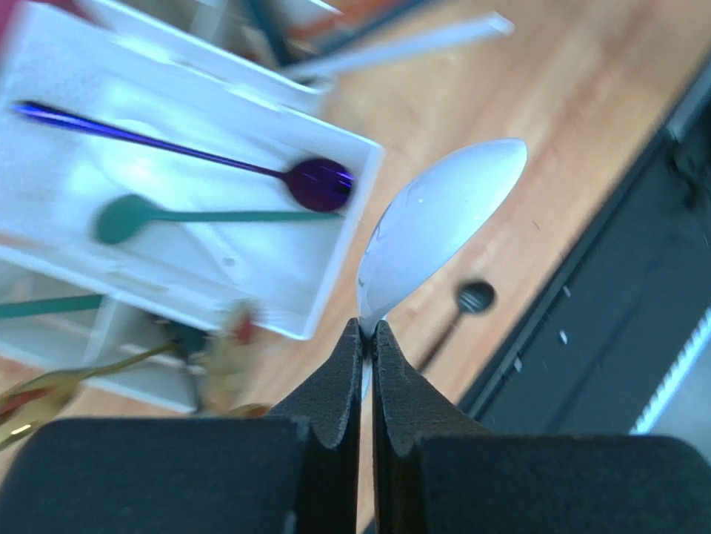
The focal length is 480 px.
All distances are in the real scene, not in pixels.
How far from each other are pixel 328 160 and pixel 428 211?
247mm

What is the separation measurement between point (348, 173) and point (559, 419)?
264 mm

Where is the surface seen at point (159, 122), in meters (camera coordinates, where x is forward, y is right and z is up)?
(0.359, -0.144, 0.107)

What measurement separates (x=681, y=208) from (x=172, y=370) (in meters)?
0.44

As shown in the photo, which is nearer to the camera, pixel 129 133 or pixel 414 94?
pixel 129 133

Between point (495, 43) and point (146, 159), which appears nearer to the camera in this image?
point (146, 159)

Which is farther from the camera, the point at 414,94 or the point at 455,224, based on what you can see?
the point at 414,94

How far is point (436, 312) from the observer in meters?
0.39

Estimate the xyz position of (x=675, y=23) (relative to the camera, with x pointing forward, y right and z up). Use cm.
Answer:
(40.4, 27.6, 21.0)

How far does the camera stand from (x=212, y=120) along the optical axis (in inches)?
14.29

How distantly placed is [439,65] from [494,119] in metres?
0.06

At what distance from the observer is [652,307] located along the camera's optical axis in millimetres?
397

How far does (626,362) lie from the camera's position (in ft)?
1.30

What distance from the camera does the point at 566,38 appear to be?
39.6 centimetres

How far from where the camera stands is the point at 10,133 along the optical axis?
29.7 centimetres

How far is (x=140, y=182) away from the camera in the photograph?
359 mm

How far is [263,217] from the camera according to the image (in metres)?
0.37

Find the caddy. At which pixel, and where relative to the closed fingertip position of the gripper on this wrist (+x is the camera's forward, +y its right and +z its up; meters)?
(212, 78), offset (0.151, -0.092, 0.136)
